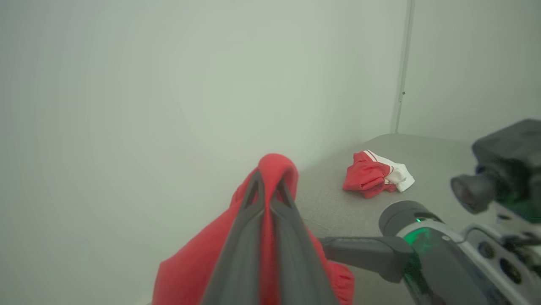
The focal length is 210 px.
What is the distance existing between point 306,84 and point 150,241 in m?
0.774

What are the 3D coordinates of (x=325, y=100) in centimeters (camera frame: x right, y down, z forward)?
(24.7, -28.0, 95.4)

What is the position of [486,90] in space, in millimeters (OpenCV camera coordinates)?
(958, -315, 864)

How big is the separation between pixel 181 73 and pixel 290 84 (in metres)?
0.403

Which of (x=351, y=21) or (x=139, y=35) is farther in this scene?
(x=351, y=21)

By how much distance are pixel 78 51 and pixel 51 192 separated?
29.3 cm

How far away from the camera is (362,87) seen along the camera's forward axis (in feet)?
3.684

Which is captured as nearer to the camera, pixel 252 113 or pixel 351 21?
pixel 252 113

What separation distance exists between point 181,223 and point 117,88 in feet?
1.332

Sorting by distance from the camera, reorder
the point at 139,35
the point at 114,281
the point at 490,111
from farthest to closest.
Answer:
the point at 490,111
the point at 114,281
the point at 139,35

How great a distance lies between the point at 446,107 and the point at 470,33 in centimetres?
33.5

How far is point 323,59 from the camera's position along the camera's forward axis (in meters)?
0.851

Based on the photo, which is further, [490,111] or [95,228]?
[490,111]

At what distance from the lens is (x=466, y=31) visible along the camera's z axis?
2.856 ft

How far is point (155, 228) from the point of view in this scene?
578 mm

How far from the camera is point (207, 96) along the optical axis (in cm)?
57.7

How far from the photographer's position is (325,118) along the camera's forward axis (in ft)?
3.304

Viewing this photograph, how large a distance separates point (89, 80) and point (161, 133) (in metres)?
0.180

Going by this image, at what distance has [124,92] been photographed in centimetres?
44.4

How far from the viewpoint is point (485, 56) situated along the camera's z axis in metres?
0.836

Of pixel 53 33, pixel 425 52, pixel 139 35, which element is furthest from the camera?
pixel 425 52

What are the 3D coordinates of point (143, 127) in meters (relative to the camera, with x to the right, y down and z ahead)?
(-0.312, -0.081, 0.490)

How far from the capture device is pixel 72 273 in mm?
458
